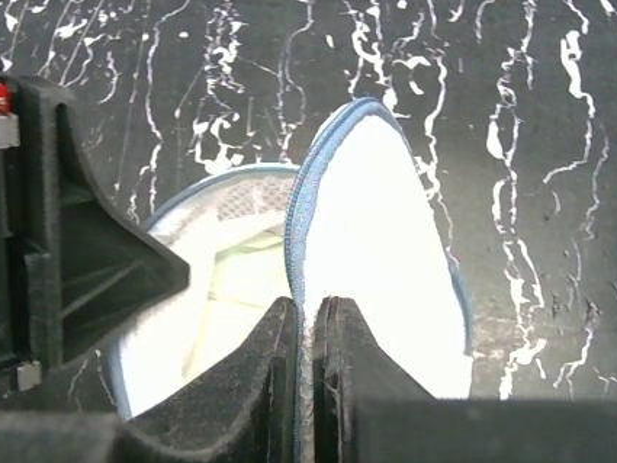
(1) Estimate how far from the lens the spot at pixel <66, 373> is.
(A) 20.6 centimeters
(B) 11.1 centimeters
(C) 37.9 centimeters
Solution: (C) 37.9 centimeters
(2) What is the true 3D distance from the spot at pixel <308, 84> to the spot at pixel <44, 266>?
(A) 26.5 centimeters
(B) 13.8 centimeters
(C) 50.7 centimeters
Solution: (A) 26.5 centimeters
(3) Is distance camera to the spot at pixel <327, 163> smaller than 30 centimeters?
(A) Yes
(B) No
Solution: (A) Yes
